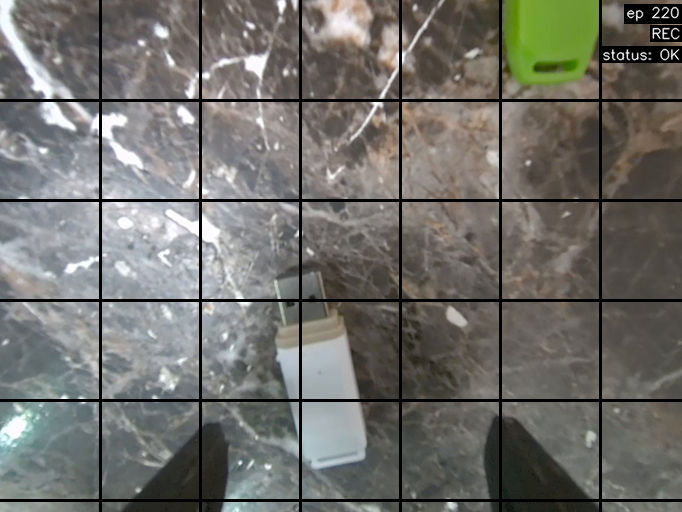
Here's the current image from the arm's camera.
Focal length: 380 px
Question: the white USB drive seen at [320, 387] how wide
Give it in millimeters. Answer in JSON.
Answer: {"estimate_mm": 19}

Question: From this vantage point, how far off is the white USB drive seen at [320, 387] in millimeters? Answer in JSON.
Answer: {"estimate_mm": 99}

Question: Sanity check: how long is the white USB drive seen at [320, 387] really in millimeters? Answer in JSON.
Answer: {"estimate_mm": 54}

